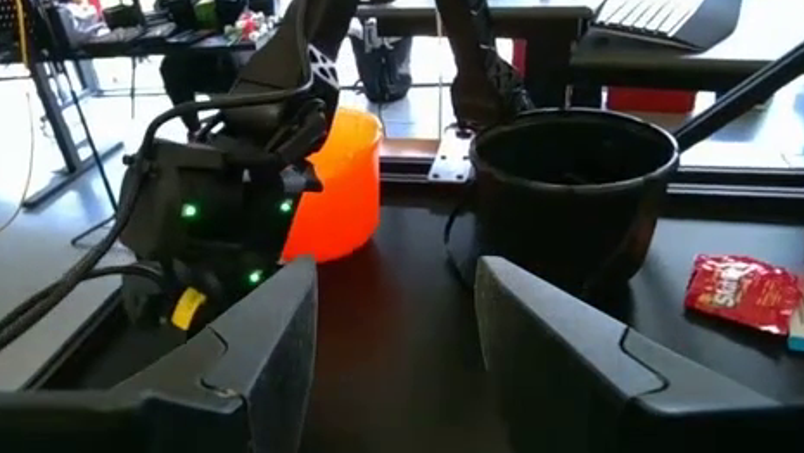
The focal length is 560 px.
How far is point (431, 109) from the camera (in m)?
2.989
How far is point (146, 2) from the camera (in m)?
2.371
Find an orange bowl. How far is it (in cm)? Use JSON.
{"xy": [334, 225], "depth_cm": 59.0}
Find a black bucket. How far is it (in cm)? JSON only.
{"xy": [576, 166], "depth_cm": 58.9}
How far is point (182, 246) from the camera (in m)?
0.356
